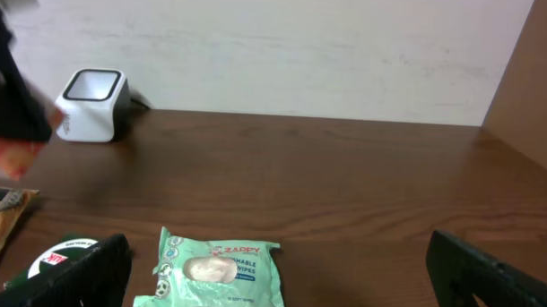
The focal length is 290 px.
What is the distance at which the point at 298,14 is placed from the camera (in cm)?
51.4

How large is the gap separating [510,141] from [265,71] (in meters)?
0.505

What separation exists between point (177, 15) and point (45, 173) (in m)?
0.324

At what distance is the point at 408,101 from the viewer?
60.7cm

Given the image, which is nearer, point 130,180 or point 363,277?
point 363,277

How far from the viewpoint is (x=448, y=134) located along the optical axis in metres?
0.599

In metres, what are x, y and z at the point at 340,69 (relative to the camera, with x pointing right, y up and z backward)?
(0.130, 0.164, -0.566)

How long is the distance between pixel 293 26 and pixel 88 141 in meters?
0.396

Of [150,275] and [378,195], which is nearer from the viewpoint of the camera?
[150,275]

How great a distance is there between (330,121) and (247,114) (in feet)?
0.568

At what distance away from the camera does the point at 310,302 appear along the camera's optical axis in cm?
25.7

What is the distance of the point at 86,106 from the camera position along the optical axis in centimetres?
43.2

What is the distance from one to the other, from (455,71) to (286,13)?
358 mm

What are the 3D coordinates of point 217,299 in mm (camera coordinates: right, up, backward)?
(-43, -113, -223)

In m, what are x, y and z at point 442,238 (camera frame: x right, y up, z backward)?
(0.051, -0.026, -0.087)

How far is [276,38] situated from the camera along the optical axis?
531 mm

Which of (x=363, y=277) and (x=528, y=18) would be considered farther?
(x=528, y=18)

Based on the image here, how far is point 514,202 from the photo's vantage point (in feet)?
1.350

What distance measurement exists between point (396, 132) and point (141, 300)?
0.528m

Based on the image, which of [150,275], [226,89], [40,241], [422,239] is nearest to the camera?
[150,275]

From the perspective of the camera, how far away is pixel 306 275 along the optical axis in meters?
0.281

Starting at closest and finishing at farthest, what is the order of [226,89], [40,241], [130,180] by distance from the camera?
[40,241], [130,180], [226,89]

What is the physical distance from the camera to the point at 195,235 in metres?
0.313
